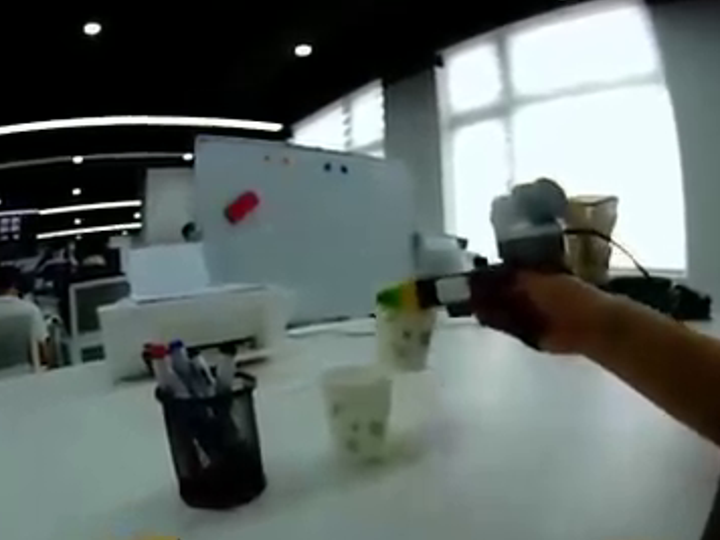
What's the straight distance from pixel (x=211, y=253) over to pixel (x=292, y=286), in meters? ~0.30 m
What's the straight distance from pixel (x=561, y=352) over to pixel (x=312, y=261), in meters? ~1.14 m
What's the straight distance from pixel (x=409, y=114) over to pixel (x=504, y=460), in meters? ~3.41 m
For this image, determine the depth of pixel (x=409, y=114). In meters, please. ~3.41 m
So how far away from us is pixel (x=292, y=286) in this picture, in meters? ~1.38 m
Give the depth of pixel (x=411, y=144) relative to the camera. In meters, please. ~3.42 m
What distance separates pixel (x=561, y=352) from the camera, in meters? ~0.34 m
